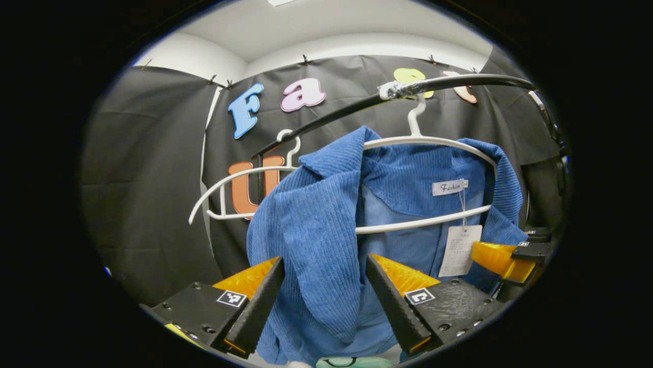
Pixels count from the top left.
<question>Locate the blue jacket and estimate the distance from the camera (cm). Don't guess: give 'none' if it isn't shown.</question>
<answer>(316, 240), 11.0 cm</answer>
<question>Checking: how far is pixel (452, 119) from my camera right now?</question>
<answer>46.6 cm or so.</answer>
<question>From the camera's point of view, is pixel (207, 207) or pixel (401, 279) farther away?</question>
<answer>Pixel (207, 207) is the farther one.</answer>
